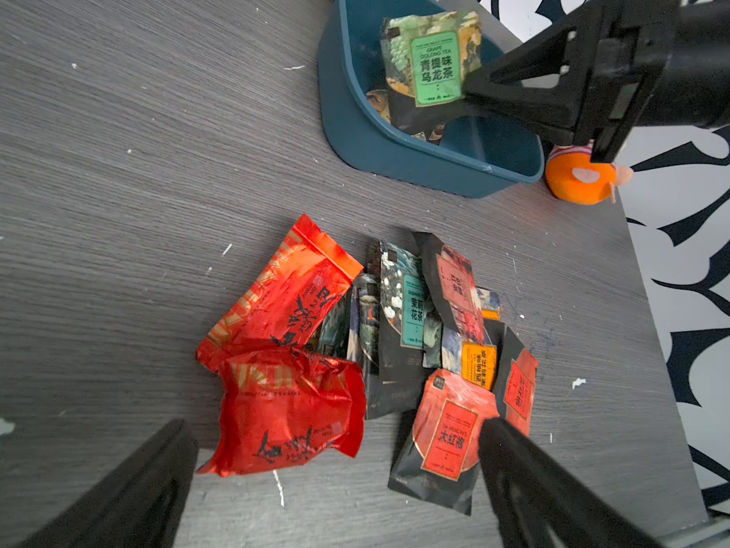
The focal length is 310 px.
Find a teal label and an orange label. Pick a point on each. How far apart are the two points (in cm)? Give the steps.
Teal label: pixel (406, 309), depth ≈ 21.8 cm
Orange label: pixel (477, 364), depth ≈ 25.4 cm
Offset in the image plane ≈ 8.2 cm
Depth offset = 25.4 − 21.8 = 3.6 cm
Total distance = √(offset in the image plane² + depth offset²) = √(8.2² + 3.6²) = 9.0 cm
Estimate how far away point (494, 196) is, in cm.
38.2
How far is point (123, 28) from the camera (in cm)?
20.8
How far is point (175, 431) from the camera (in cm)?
8.8
